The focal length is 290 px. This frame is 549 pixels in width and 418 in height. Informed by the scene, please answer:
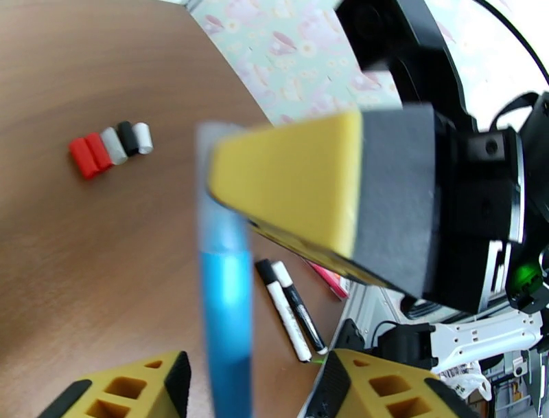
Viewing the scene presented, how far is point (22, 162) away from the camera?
6.91 inches

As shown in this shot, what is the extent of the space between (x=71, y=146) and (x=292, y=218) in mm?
239

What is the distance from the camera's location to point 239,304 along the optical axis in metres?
0.074

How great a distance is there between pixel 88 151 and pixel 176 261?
133 millimetres

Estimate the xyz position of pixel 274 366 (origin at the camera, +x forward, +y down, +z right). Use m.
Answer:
(0.297, 0.167, 0.015)

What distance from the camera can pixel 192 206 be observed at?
1.016 feet

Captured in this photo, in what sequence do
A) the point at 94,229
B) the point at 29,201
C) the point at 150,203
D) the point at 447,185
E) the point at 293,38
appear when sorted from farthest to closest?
the point at 293,38 → the point at 150,203 → the point at 94,229 → the point at 29,201 → the point at 447,185

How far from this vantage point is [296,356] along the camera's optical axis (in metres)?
0.328

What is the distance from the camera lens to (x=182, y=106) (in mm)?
362

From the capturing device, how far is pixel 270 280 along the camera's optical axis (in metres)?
0.339

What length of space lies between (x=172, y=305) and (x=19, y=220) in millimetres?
155

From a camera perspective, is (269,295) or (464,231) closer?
(464,231)

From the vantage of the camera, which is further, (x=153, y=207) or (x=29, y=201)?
(x=153, y=207)

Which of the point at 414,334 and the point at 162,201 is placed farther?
the point at 414,334

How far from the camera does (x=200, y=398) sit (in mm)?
217

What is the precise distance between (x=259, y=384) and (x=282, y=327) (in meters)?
0.081

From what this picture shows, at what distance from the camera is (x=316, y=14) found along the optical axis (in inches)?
18.62

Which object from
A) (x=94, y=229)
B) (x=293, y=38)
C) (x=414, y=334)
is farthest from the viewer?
(x=293, y=38)

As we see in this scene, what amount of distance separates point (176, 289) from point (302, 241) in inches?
8.63

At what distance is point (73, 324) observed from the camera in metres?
0.169

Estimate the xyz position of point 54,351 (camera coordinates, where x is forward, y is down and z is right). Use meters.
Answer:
(0.147, 0.096, -0.149)

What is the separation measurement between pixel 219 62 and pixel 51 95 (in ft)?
1.167

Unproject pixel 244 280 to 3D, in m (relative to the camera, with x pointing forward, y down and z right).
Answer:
(0.074, 0.016, -0.004)
